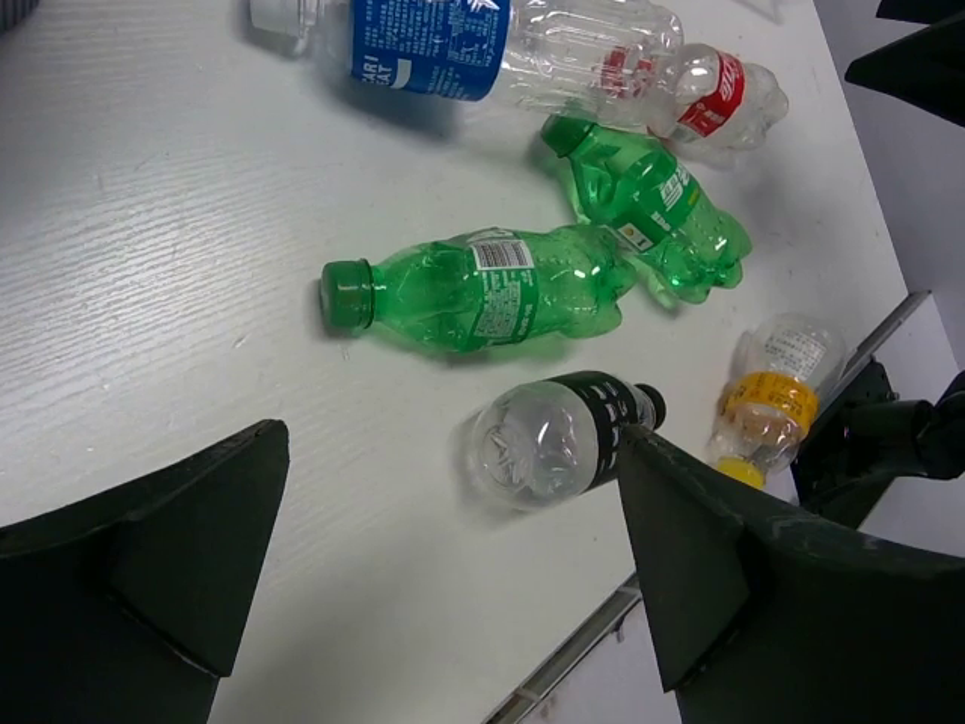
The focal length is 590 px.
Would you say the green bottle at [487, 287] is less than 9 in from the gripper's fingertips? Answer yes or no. yes
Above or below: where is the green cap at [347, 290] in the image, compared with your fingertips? above
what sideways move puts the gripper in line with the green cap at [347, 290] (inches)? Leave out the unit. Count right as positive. -2.0
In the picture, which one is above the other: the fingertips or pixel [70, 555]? the fingertips
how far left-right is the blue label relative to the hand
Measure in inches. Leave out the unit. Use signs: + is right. -0.8
